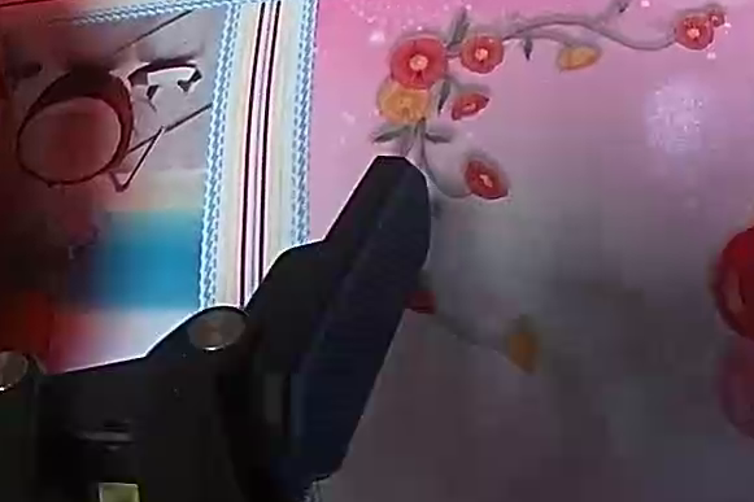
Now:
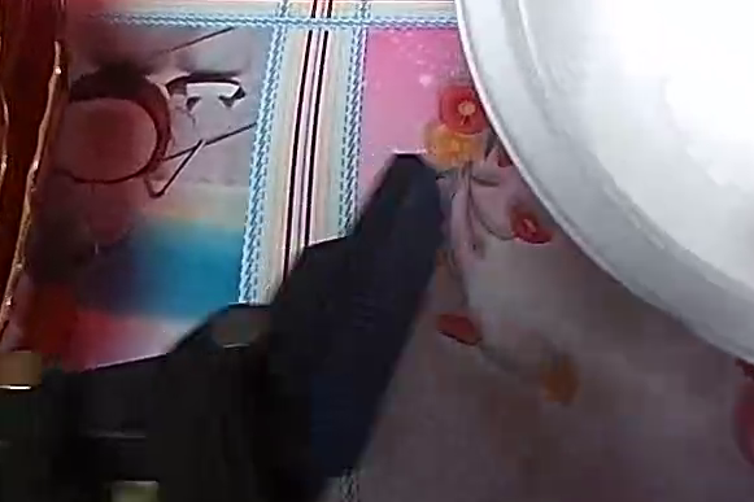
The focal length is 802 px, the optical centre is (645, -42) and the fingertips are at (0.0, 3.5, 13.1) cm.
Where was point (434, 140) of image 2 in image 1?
[386, 100]
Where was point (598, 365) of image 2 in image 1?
[563, 325]
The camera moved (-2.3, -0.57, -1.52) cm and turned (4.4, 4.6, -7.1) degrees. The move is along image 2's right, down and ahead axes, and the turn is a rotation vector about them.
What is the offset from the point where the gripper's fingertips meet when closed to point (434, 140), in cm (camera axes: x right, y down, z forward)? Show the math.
Same point in image 1: (386, 100)
Lens distortion: small
Corrected for the turn = (386, 100) rotated by (-4.4, -4.6, 7.1) degrees = (288, 131)
Disparity in x = 288 - 434 = -146 px
Pixels from centre = 288 - 645 = -357 px
Depth = (focal length · move right - pixels from centre · move ahead) / disparity = (802 · (-2.3) - (-357) · (-1.52)) / (-146) = (-1844.6 - 542.64) / (-146) = -2387.24 / (-146) = 16.4 cm
Right of the camera ≈ -4.5 cm
Down from the camera ≈ 3.9 cm
Offset = (right, down, depth) - fingertips = (-4.5, 3.9, 16.4) - (0.0, 3.5, 13.1) = (-4.5, 0.4, 3.3) cm
Between the fingers? no
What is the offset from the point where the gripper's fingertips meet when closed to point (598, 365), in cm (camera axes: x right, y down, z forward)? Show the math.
Same point in image 1: (563, 325)
Lens distortion: large, but it mostly cancels out here
Corrected for the turn = (563, 325) rotated by (-4.4, -4.6, 7.1) degrees = (441, 390)
Disparity in x = 441 - 598 = -157 px
Pixels from centre = 441 - 645 = -204 px
Depth = (focal length · move right - pixels from centre · move ahead) / disparity = (802 · (-2.3) - (-204) · (-1.52)) / (-157) = (-1844.6 - 310.08) / (-157) = -2154.68 / (-157) = 13.7 cm
Right of the camera ≈ -0.9 cm
Down from the camera ≈ 7.7 cm
Offset = (right, down, depth) - fingertips = (-0.9, 7.7, 13.7) - (0.0, 3.5, 13.1) = (-0.9, 4.2, 0.6) cm
Between the fingers? no
